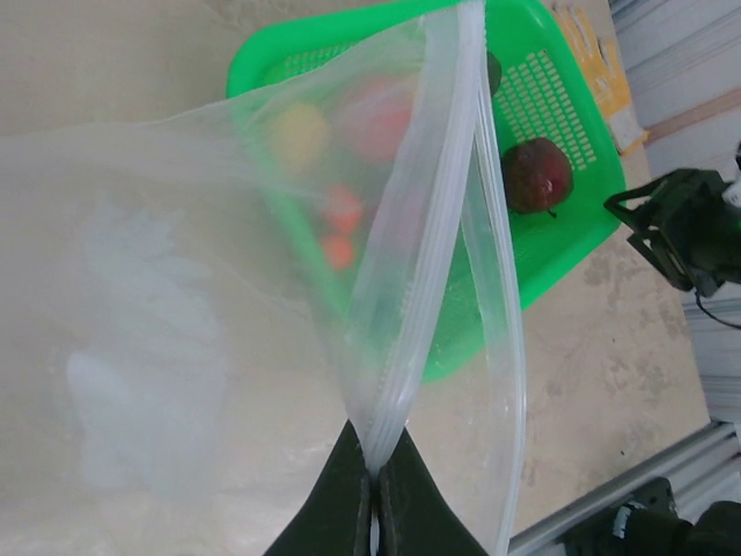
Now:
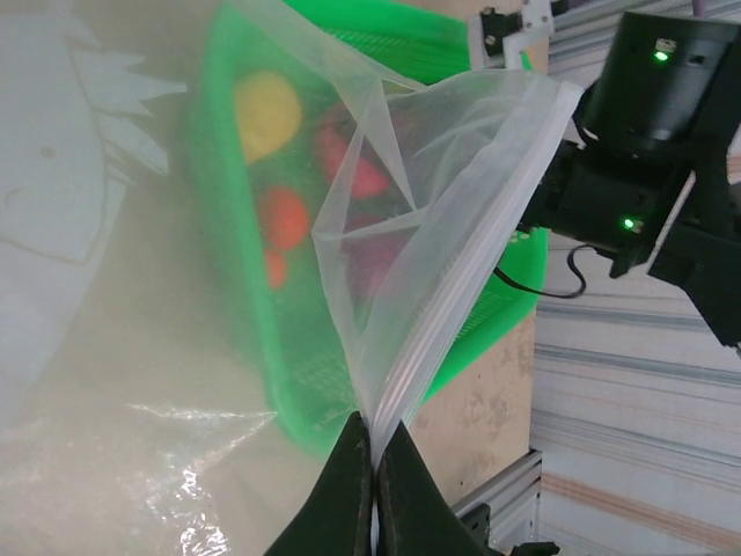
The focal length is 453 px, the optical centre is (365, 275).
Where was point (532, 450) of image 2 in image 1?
[717, 421]
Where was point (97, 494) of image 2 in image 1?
[271, 443]
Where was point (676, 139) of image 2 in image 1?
moved
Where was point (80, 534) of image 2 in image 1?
[265, 473]
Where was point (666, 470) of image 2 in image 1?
out of view
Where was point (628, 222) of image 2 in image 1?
moved
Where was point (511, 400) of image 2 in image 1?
[665, 364]
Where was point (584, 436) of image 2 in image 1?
out of view
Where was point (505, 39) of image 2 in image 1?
moved
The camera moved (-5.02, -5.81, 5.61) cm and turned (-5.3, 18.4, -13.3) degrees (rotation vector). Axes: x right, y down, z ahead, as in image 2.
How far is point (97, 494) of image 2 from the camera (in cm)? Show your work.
Match in image 1: (271, 443)
Lens distortion: small
With the camera's turn undone = (271, 443) rotated by (5.3, -18.4, 13.3) degrees = (71, 370)
Disparity in y = 370 - 494 = -124 px
Pixels from centre = 370 - 275 = 95 px
Depth = (focal length × move down - pixels from centre × move ahead) / disparity = (453 × (-5.81) - 95 × 5.61) / (-124) = (-2631.93 - 532.95) / (-124) = -3164.88 / (-124) = 25.5 cm
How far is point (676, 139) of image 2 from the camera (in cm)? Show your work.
Match in image 1: it moved, so can't triangulate
Estimated depth ≈ 22.2 cm
